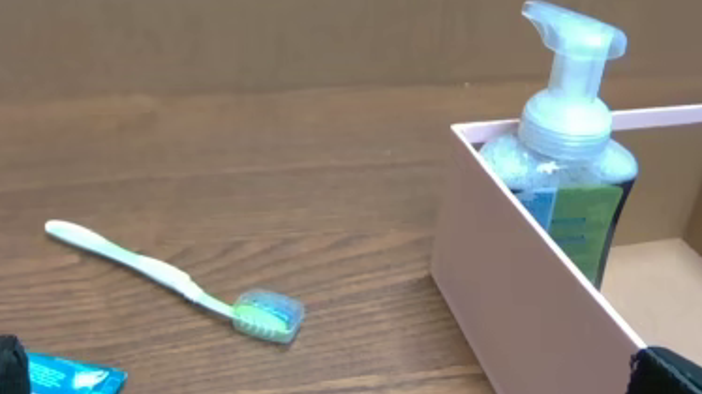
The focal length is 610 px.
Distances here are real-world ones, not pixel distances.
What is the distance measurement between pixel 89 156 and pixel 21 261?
13.5cm

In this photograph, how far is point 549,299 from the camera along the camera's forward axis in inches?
10.08

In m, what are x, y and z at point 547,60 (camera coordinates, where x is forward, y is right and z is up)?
(0.659, 0.212, 0.148)

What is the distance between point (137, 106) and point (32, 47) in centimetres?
10.7

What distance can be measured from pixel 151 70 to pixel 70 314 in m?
0.305

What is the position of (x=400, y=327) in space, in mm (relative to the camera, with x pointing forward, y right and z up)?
(347, 27, -72)

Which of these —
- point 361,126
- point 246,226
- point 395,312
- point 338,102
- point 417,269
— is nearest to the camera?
point 395,312

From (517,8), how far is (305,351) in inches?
17.46

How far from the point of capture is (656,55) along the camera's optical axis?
2.243 ft

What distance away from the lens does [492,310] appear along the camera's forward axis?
1.010 feet

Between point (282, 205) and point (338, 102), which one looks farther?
point (338, 102)

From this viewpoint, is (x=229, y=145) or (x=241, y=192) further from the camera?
(x=229, y=145)

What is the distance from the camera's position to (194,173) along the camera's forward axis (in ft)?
1.557

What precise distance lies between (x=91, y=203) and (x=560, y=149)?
12.60 inches

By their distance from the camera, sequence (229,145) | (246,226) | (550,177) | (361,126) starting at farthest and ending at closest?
1. (361,126)
2. (229,145)
3. (246,226)
4. (550,177)

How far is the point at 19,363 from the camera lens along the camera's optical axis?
94 millimetres

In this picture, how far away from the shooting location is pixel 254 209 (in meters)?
0.436

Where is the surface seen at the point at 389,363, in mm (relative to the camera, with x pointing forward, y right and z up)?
(326, 20, -86)

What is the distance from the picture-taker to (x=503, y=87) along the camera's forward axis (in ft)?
2.110

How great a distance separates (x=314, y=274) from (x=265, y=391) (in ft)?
0.297

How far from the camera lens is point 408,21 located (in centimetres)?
60.2

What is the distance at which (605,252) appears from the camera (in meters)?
0.334
